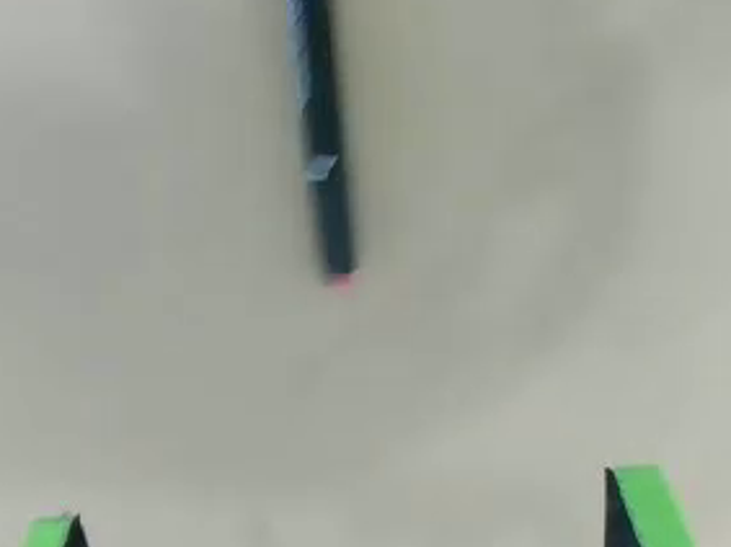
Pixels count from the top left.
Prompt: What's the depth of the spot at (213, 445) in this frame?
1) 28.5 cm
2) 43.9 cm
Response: 1

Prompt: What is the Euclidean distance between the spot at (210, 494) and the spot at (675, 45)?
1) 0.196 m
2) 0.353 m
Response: 1

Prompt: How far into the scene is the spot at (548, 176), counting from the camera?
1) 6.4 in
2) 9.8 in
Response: 2

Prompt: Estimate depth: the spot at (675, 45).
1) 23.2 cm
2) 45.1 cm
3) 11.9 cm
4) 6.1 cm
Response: 1

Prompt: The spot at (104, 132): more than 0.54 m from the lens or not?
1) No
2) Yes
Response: 1

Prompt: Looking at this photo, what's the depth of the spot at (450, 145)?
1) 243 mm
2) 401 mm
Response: 1

